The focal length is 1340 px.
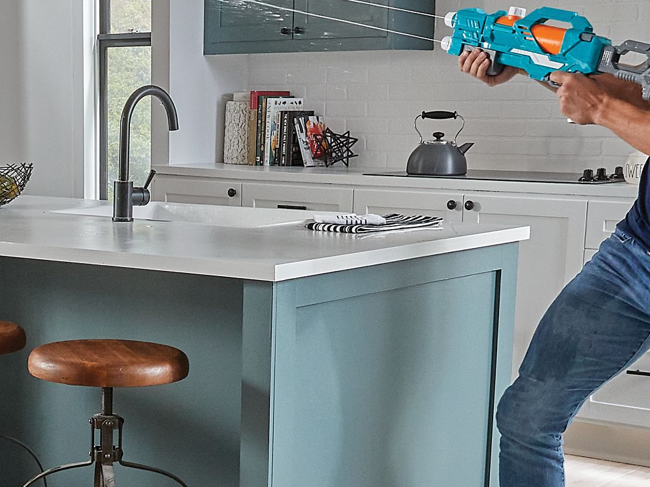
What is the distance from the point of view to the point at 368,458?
2.66 meters

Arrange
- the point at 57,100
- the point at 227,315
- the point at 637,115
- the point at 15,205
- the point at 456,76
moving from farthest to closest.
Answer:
1. the point at 57,100
2. the point at 456,76
3. the point at 15,205
4. the point at 227,315
5. the point at 637,115

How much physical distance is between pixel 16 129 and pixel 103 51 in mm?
688

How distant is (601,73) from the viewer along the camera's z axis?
2265mm

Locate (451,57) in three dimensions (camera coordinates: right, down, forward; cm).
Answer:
(43, -66, 490)

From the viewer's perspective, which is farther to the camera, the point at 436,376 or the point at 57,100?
the point at 57,100

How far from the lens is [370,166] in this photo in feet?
16.8

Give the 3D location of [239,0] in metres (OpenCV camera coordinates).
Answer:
(-0.32, -0.91, 5.04)

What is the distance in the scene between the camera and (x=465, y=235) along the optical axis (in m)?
2.74

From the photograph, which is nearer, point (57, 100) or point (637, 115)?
point (637, 115)

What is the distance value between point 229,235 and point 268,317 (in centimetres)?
44

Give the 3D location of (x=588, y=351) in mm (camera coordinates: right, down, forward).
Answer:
(454, 191, 2485)

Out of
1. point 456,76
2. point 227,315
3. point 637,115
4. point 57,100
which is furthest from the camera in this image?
point 57,100

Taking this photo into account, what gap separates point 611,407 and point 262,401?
2.02 meters

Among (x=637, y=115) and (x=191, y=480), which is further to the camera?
(x=191, y=480)

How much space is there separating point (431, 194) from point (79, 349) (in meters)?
2.15

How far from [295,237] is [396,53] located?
7.98 feet

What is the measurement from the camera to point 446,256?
2.74m

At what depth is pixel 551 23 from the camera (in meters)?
2.23

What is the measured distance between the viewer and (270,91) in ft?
17.4

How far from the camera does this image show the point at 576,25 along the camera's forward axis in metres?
2.20

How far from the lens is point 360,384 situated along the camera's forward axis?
2.60m

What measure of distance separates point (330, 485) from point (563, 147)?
243 centimetres
